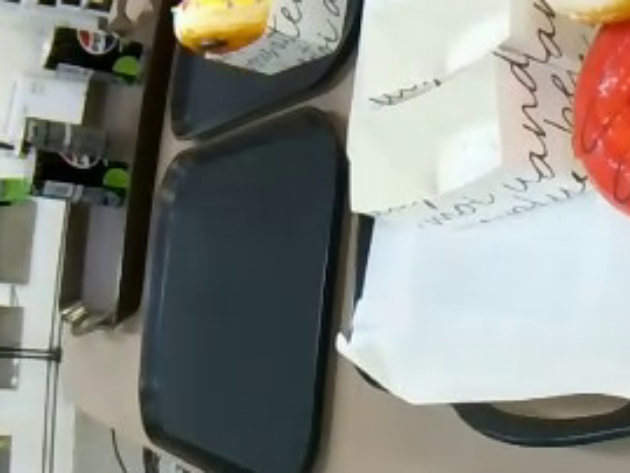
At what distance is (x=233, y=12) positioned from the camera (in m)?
0.56

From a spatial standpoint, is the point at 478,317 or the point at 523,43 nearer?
the point at 523,43

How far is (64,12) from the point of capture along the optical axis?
140.22 inches

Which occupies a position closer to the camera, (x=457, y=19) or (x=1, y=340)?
(x=457, y=19)

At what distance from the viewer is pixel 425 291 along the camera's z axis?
1.374ft

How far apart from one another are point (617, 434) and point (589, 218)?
0.10m

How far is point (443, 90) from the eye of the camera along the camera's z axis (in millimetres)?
366

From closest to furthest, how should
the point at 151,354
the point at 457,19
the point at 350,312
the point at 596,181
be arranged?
1. the point at 596,181
2. the point at 457,19
3. the point at 350,312
4. the point at 151,354

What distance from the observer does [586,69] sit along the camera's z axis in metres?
0.31

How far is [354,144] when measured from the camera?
0.43 metres

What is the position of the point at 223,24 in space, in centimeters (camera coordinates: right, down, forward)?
(-6.4, -14.4, 56.4)

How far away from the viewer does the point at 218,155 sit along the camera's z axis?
716mm

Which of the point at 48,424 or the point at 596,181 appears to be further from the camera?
the point at 48,424

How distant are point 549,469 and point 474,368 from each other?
0.06 meters

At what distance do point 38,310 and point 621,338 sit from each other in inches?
161.39

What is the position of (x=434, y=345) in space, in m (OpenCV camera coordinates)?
(0.056, 0.051, 0.395)

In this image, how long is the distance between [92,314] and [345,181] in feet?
1.78

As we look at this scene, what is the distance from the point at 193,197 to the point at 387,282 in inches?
14.14

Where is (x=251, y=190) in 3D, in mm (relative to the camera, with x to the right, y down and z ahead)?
(-49, -35, 650)

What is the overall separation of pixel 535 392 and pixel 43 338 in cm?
408.5

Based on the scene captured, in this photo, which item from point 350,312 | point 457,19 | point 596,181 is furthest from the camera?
point 350,312

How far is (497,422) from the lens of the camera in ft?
1.15

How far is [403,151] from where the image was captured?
393 millimetres
